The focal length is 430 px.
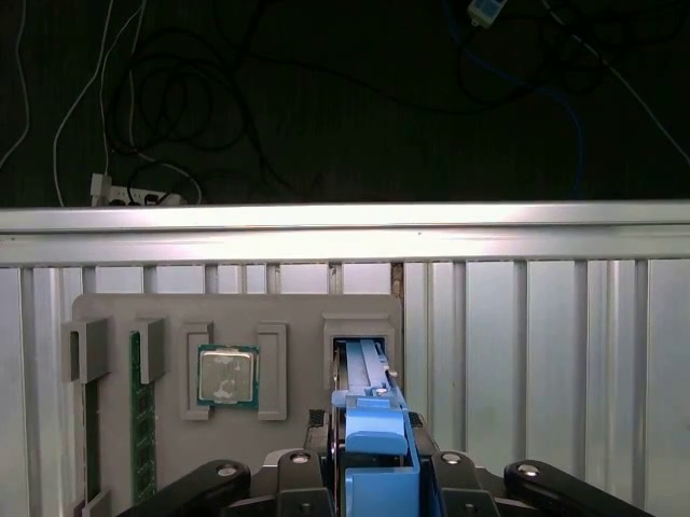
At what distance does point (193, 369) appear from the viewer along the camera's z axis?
257 millimetres

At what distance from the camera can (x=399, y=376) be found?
273 mm

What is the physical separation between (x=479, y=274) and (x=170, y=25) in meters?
1.154

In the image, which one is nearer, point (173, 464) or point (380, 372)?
point (380, 372)

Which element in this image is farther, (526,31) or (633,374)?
(526,31)

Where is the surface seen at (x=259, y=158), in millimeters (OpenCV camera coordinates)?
(-221, -271, 1095)

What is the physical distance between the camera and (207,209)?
27.1 centimetres

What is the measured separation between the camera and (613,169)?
110.7 cm

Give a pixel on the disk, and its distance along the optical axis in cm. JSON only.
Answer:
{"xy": [363, 372], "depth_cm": 17.8}

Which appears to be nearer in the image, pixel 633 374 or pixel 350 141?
pixel 633 374

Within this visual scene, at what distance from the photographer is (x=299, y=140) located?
1.092m

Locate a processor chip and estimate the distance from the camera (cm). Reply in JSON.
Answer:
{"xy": [226, 376], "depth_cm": 25.4}

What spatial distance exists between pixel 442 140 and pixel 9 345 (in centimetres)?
101.7

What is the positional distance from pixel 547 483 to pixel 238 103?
1140 mm

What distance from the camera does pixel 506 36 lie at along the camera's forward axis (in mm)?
1085

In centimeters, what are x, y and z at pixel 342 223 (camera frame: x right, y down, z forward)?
(-0.2, -2.6, 27.3)

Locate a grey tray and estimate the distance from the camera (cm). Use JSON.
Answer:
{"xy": [292, 313], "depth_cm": 26.6}

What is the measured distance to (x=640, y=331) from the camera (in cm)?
27.7

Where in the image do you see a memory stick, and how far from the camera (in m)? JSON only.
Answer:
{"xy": [137, 415], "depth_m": 0.248}

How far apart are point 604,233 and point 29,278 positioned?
373 millimetres

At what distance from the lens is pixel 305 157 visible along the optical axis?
43.07 inches
